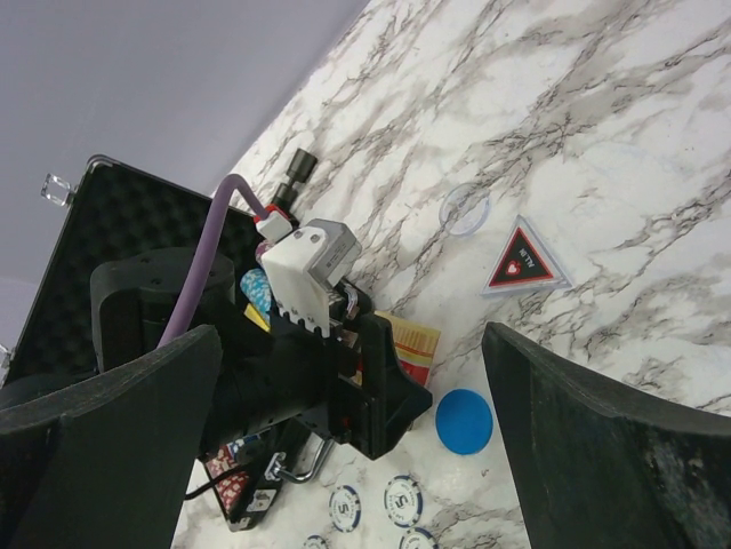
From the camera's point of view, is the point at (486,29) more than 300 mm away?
Yes.
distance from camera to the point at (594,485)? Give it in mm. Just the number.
78
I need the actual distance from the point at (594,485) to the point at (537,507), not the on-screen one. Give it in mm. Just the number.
33
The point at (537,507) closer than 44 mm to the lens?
No.
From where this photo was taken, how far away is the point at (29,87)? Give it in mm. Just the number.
610
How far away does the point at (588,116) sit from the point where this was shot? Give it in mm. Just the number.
346
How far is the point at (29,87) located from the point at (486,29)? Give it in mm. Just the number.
608
